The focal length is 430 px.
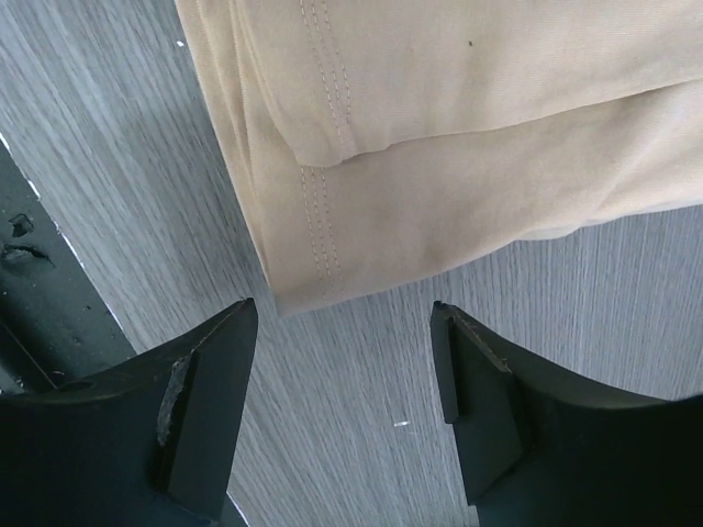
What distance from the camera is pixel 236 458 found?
208mm

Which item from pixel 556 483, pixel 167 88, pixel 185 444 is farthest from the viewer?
pixel 167 88

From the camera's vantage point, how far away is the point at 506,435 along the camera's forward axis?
0.084 m

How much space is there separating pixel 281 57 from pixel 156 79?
4.0 cm

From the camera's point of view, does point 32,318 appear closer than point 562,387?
No

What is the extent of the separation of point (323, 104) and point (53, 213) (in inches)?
3.68

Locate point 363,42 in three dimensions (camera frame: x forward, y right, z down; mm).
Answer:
(127, 3, -65)

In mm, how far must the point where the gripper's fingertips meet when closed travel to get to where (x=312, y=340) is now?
41

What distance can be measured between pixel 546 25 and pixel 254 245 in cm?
12.0

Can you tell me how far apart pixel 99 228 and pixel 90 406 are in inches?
4.07

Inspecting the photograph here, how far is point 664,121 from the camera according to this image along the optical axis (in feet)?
0.486

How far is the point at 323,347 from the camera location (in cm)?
18.8

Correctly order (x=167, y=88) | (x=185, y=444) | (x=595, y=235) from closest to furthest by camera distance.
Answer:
(x=185, y=444) < (x=167, y=88) < (x=595, y=235)

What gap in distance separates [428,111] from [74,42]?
0.345ft

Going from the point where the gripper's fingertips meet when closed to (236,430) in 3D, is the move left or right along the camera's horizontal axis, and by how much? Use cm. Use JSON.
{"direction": "left", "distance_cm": 3.2}

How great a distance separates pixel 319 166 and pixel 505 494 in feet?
0.321

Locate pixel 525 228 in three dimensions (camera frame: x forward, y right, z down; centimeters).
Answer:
(14.5, 5.8, -1.2)

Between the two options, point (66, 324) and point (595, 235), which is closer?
point (66, 324)

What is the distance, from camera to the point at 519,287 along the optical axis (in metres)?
0.198

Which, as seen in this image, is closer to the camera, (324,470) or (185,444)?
(185,444)

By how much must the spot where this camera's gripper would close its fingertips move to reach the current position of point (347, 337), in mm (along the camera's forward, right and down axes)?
(39, 0, 15)

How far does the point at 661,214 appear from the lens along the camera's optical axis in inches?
7.80

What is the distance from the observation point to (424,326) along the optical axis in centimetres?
19.6

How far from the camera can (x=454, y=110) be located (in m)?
0.143

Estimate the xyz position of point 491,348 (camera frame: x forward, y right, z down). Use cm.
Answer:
(10.0, 3.2, 2.0)

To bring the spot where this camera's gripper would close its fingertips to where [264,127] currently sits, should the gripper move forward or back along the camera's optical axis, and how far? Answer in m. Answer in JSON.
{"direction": "back", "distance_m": 0.022}

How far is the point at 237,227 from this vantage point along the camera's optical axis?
0.153 m
